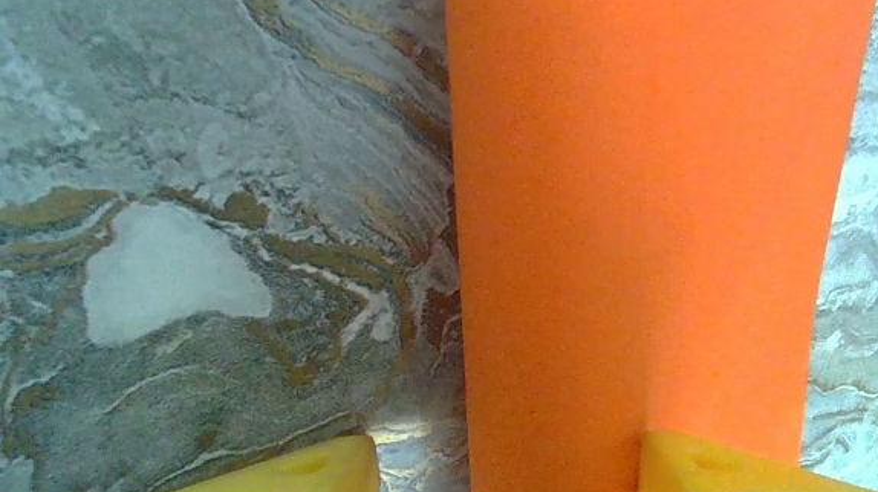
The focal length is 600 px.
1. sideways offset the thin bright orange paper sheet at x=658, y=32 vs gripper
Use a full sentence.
Laterally, the thin bright orange paper sheet at x=658, y=32 lies away from the gripper tips by 2.2 cm to the right.
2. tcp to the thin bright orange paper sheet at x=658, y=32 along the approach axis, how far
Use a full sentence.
In the pointing direction, the distance still to close between the jaws and the thin bright orange paper sheet at x=658, y=32 is 2.4 cm.
